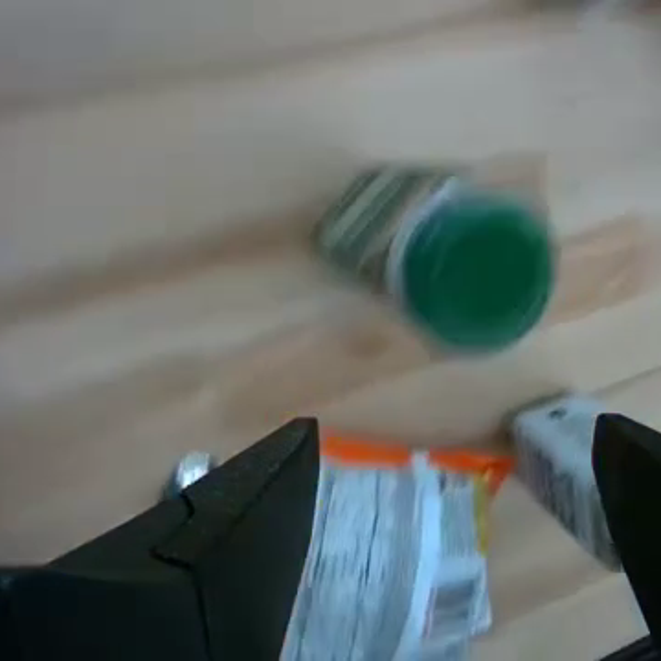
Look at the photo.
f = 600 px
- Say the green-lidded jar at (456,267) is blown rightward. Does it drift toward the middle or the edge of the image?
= the edge
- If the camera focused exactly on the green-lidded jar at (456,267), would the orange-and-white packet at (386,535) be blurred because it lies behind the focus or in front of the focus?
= behind the focus
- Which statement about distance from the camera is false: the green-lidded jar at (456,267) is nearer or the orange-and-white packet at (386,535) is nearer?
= the orange-and-white packet is nearer
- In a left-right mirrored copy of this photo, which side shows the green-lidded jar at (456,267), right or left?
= left
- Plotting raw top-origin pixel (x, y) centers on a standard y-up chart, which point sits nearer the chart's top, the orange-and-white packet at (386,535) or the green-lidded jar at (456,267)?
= the orange-and-white packet
